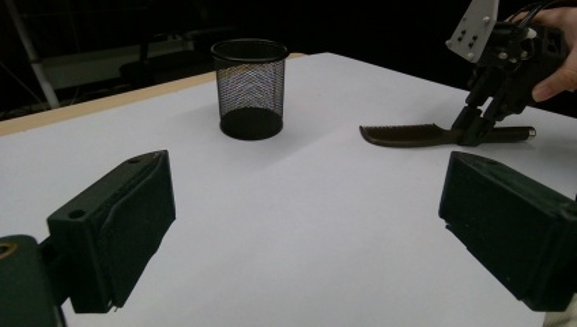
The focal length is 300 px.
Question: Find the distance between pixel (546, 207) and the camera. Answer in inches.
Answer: Maybe 2.6 in.

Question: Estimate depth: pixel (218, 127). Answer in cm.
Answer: Roughly 38.6 cm from the viewpoint.

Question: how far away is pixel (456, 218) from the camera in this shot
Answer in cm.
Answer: Maybe 9.2 cm.

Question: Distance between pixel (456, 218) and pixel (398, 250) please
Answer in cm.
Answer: 15.9 cm or so.

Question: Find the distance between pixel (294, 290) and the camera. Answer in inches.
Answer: That's 8.0 in.

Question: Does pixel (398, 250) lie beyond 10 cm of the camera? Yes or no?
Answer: Yes

